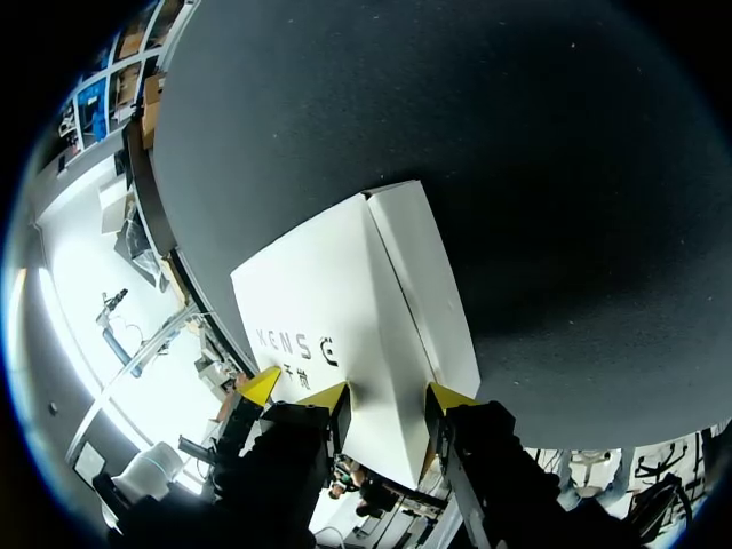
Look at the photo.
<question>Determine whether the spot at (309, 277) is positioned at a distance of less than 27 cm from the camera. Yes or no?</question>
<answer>Yes.</answer>
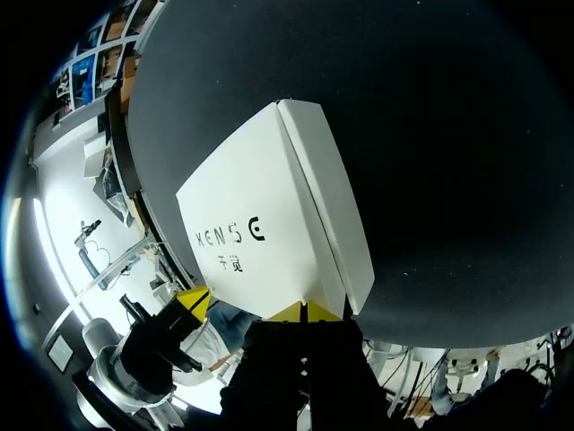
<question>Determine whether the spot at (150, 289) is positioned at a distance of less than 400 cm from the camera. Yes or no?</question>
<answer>Yes.</answer>
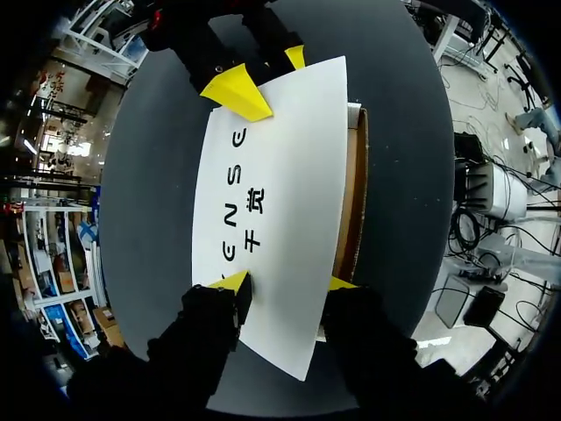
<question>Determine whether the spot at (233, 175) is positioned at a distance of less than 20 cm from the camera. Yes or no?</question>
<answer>Yes.</answer>
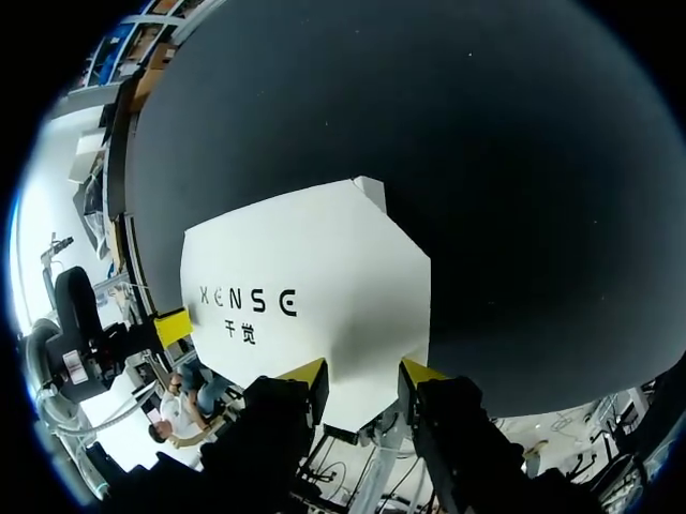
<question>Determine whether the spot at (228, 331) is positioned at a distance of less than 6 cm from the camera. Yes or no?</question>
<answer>No.</answer>
